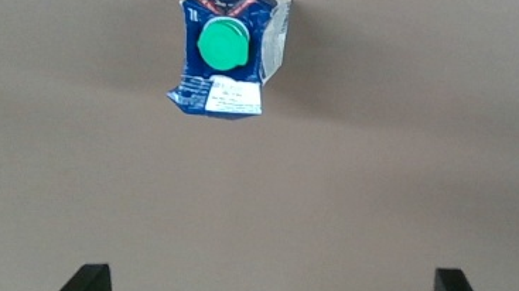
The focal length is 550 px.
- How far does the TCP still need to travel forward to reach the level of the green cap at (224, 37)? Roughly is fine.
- 8 in
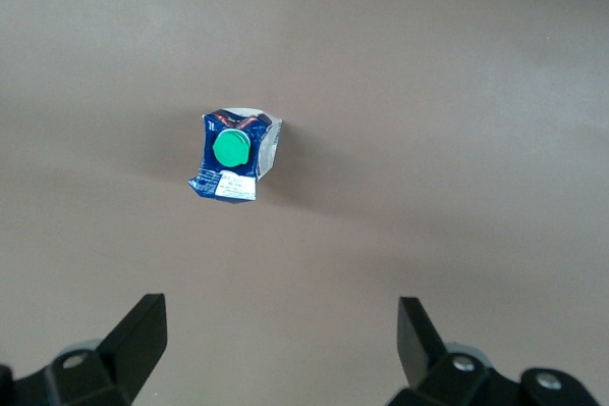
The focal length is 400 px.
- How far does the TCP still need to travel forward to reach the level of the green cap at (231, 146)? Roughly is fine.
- 8 in
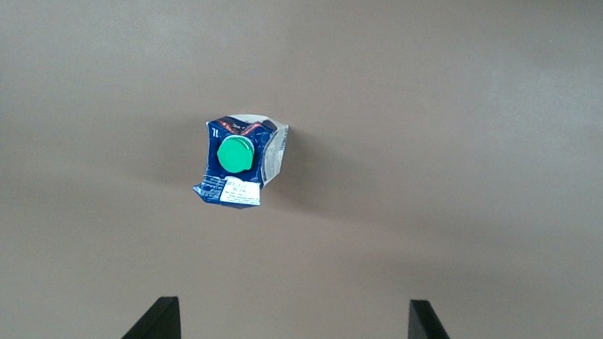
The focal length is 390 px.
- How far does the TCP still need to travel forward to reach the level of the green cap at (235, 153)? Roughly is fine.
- 8 in
